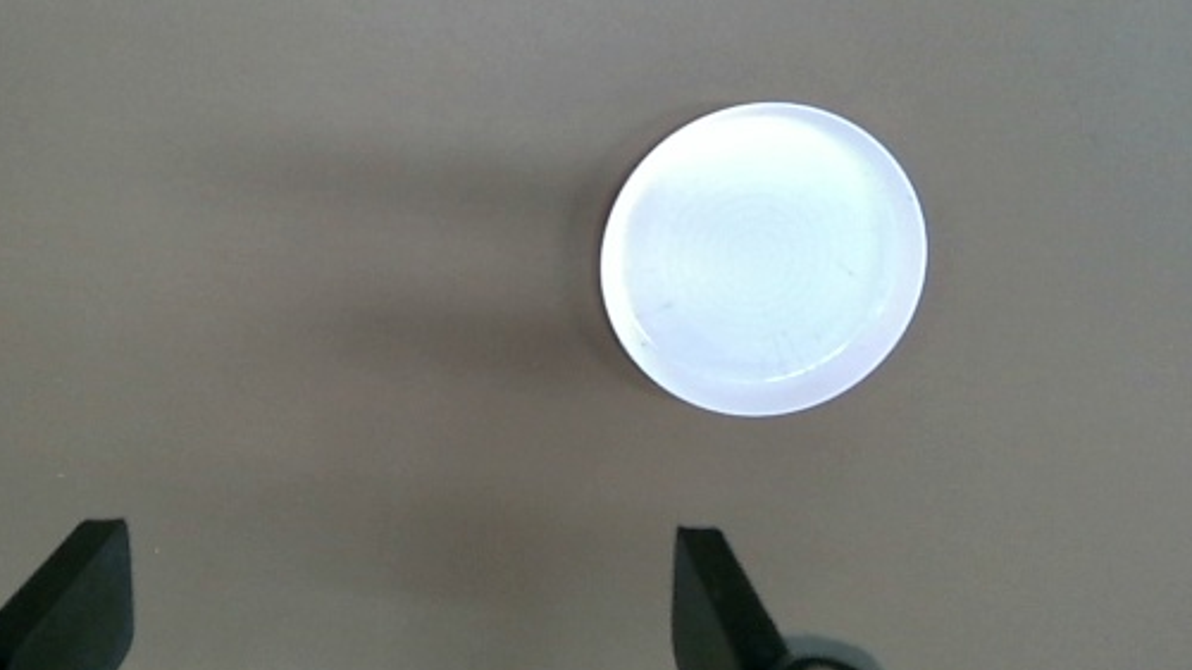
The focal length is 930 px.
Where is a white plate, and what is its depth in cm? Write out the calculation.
Pixel: (766, 239)
Endpoints: (612, 209), (913, 309)
Apparent span = √((913 − 612)² + (309 − 209)²) = 317 px
Real span ≈ 18.5 cm
Depth = focal length × real span / apparent span = 930 × 18.5 / 317 = 54.3 cm
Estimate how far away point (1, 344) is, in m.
0.57
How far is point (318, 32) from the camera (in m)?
0.53
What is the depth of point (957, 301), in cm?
54.6
